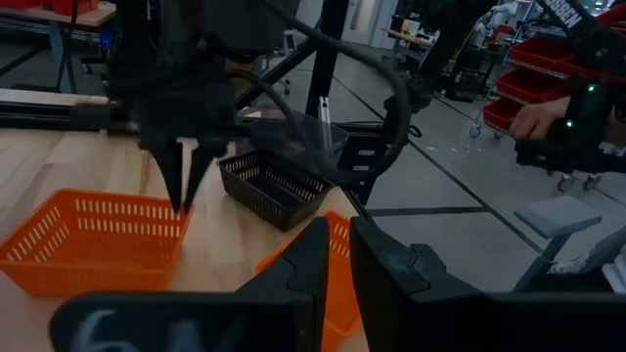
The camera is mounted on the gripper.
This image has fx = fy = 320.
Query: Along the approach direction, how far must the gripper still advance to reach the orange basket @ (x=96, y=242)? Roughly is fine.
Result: Estimated 23 centimeters.
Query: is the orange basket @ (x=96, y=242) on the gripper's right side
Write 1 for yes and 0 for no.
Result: 0
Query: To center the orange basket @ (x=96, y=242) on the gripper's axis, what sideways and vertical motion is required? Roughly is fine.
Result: The gripper should go 28 centimeters to the left and 15 centimeters down.
